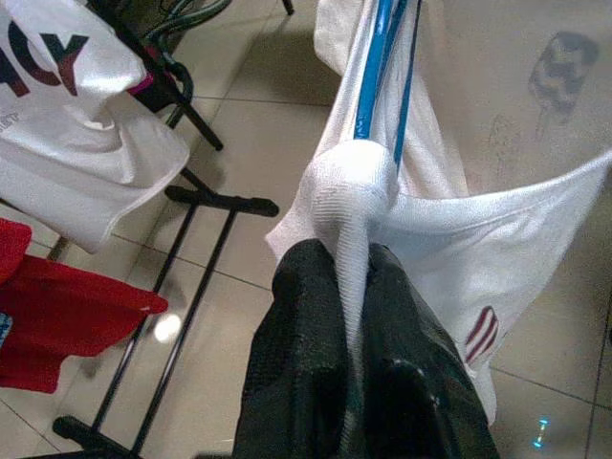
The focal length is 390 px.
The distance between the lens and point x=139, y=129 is seven hundred forty-one millimetres.
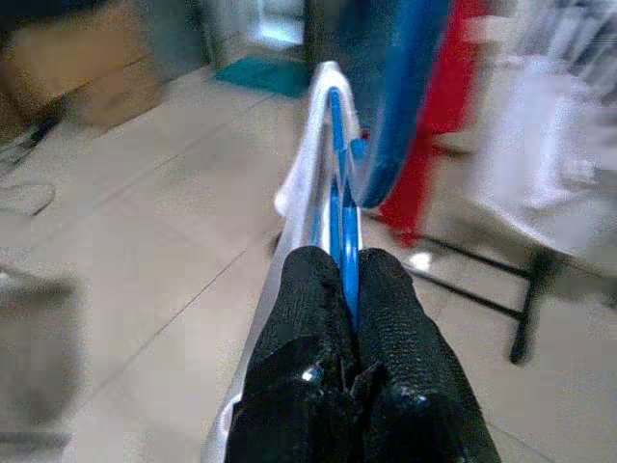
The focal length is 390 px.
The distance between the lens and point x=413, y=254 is one thousand one hundred twenty-eight millimetres.
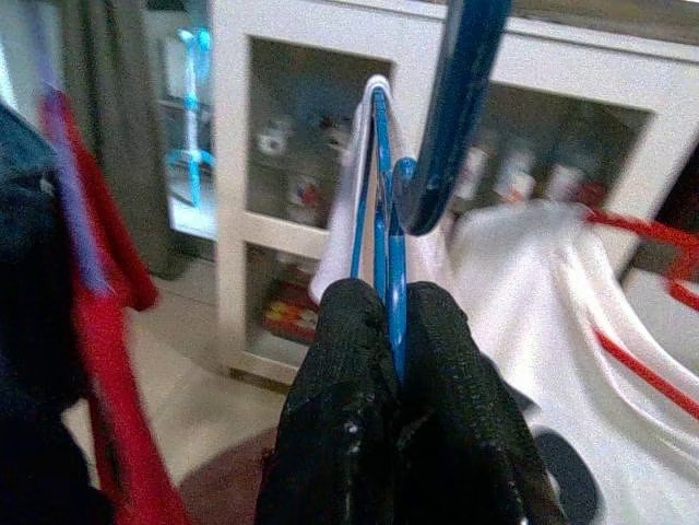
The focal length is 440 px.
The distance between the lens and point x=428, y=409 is sixty-five millimetres.
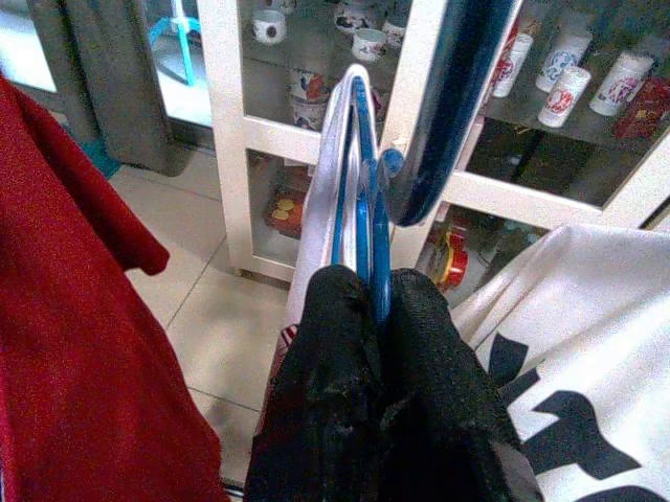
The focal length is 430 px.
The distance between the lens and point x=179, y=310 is one thousand two millimetres.
